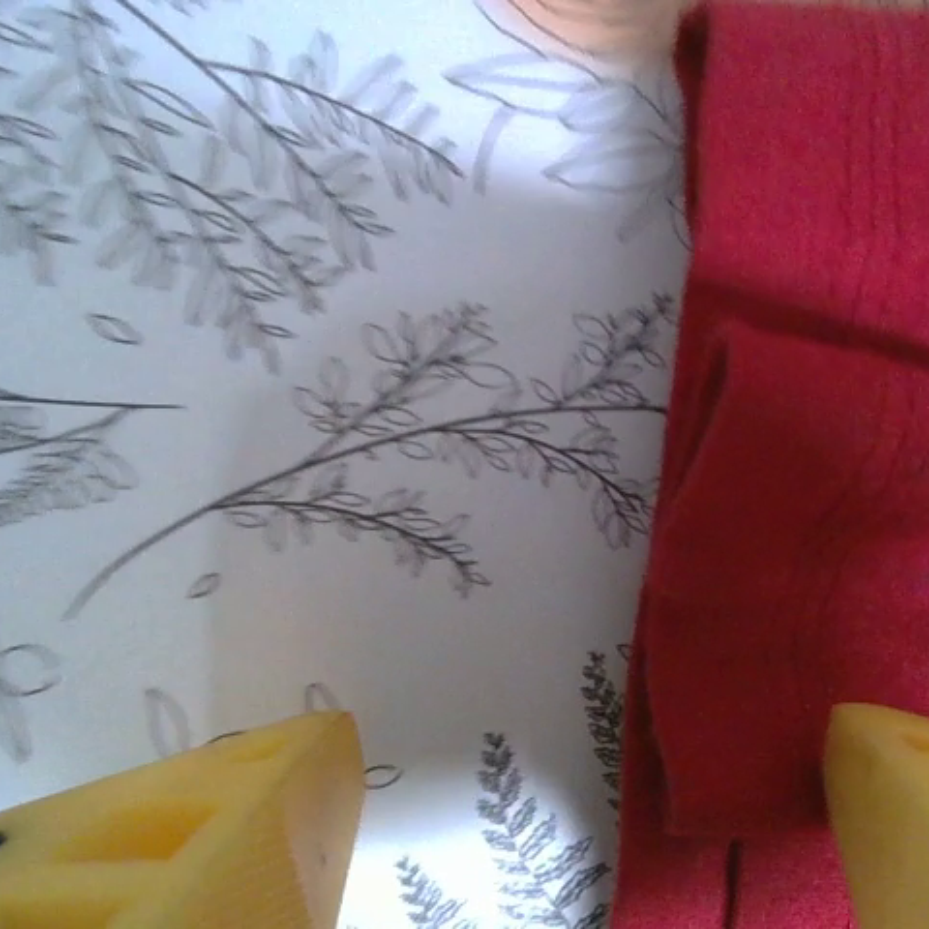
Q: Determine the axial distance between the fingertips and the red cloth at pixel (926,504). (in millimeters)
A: 15 millimeters.
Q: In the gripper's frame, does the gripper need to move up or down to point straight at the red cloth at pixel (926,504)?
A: Up.
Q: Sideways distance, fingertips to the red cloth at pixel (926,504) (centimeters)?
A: 4.3 centimeters right.
